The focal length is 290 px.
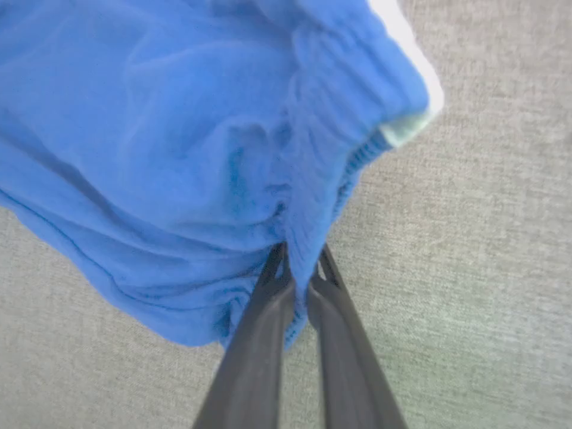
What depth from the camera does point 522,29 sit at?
107 millimetres

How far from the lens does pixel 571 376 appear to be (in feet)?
0.304

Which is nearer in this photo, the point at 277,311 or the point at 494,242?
the point at 277,311

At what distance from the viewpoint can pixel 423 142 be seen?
111mm

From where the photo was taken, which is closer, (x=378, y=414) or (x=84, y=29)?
(x=378, y=414)

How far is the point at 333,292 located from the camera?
0.255 ft

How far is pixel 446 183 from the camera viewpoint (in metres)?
0.108

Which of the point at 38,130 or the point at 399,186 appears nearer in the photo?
the point at 399,186

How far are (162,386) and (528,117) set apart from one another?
185 millimetres

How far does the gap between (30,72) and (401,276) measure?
0.221 meters

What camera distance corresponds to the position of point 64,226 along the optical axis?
0.139 m

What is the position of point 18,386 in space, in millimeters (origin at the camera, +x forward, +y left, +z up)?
(162, 151, -98)

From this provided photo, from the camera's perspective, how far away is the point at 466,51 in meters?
0.111

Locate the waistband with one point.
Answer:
(325, 173)

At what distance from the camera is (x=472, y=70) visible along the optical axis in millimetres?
110

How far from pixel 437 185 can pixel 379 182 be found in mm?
20

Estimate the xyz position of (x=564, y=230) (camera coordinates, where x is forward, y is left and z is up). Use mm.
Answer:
(97, -95, -5)
